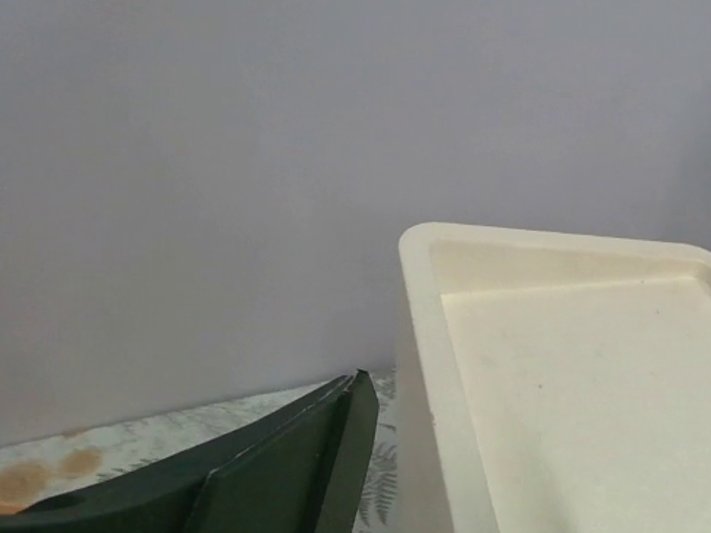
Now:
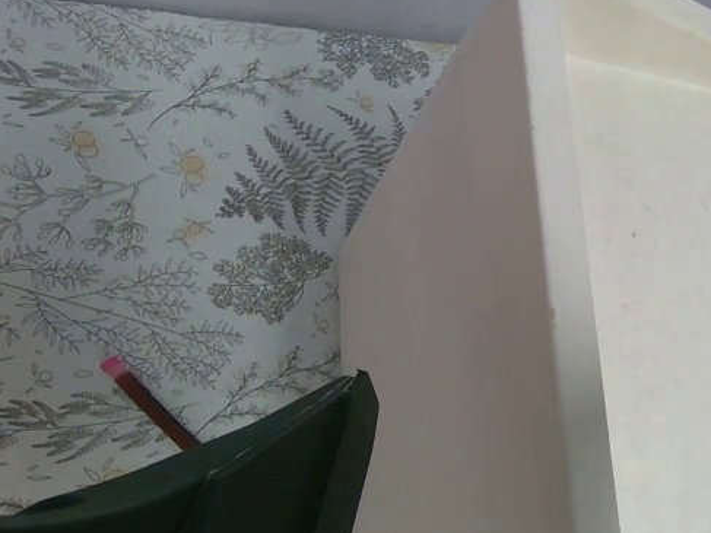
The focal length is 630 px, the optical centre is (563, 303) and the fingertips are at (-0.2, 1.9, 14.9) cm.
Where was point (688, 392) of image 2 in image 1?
[610, 484]
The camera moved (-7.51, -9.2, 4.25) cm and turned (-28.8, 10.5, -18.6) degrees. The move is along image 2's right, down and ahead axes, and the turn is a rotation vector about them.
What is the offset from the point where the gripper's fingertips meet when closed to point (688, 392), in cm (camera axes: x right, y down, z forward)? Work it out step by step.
Same point in image 1: (610, 484)
Lens distortion: small
Corrected for the turn = (610, 484) rotated by (28.8, -10.5, 18.6) degrees = (486, 151)
Parallax in y = 151 - 392 = -241 px
Pixels from centre = 151 - 303 = -152 px
Depth = (focal length * move down - pixels from centre * move ahead) / parallax = (630 * (-9.2) - (-152) * 4.25) / (-241) = (-5796 - (-646)) / (-241) = -5150 / (-241) = 21.4 cm
Right of the camera = (x - centre x) * depth / focal length = (688 - 563) * 21.4 / 630 = 4.2 cm
Down from the camera = (y - centre y) * depth / focal length = (392 - 303) * 21.4 / 630 = 3.0 cm
From the fingertips = (right, down, depth) - fingertips = (4.2, 3.0, 21.4) - (-0.2, 1.9, 14.9) = (4.4, 1.1, 6.5) cm
Is that point where the fingertips would close? no
